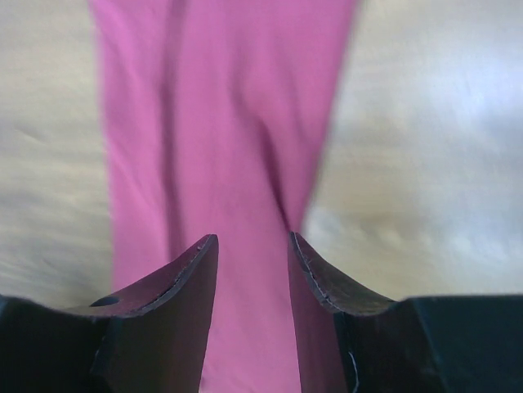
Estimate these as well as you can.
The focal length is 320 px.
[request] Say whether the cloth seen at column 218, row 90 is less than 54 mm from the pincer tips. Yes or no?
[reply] no
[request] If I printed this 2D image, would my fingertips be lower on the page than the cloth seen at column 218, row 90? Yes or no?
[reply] yes
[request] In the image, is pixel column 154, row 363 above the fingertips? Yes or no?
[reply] no
